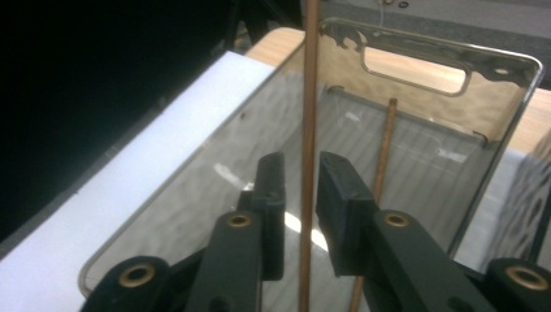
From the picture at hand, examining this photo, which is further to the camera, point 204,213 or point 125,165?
point 125,165

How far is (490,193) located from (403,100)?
100mm

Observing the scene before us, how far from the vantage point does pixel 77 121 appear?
107.3 cm

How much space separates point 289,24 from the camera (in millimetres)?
1311

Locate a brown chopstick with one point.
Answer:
(309,98)

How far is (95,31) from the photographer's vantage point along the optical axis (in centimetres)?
96.5

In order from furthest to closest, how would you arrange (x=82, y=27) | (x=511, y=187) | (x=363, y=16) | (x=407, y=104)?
1. (x=363, y=16)
2. (x=82, y=27)
3. (x=407, y=104)
4. (x=511, y=187)

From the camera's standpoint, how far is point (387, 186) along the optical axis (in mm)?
224

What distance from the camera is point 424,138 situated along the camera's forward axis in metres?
0.24

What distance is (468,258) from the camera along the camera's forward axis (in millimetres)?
187

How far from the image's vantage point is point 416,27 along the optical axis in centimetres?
132.6

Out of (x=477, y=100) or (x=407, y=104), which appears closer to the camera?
(x=477, y=100)

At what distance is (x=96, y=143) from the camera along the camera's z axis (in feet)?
3.91

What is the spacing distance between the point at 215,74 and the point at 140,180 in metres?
0.16

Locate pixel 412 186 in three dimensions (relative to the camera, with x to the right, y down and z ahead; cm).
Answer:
(10.7, 2.4, 21.9)

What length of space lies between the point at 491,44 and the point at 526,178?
133.3 cm

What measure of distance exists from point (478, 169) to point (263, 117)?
0.543 ft

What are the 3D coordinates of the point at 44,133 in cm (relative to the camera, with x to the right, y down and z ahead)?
(-82.3, -8.2, 100.2)
